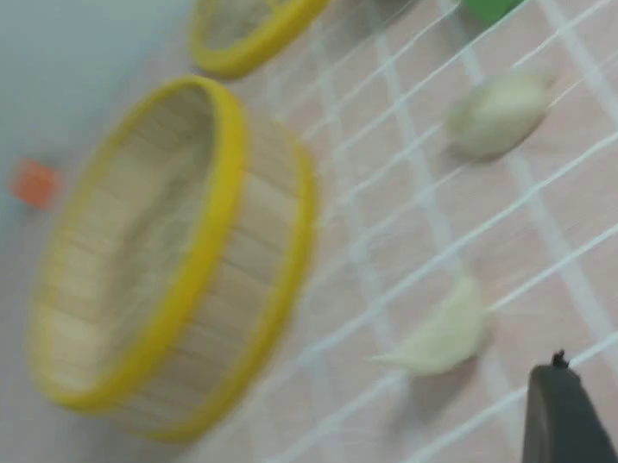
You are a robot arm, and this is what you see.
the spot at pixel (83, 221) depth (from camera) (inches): 22.6
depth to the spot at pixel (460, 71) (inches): 15.8
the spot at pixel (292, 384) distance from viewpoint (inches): 15.5
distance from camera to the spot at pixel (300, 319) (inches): 16.1
